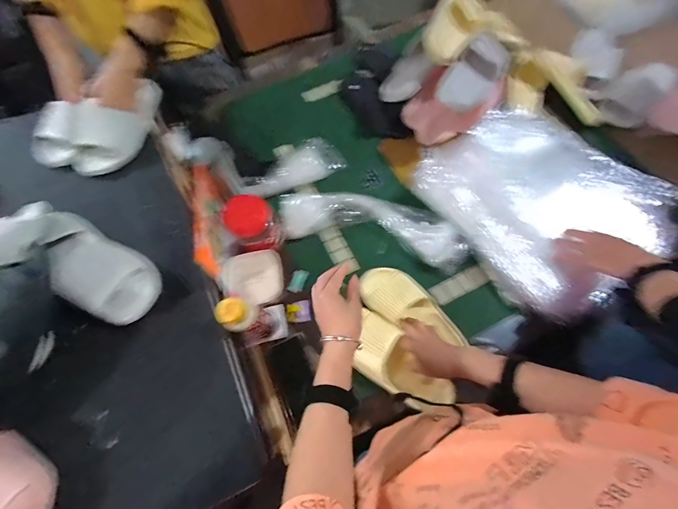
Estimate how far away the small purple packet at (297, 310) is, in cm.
65.4
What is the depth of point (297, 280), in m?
0.676
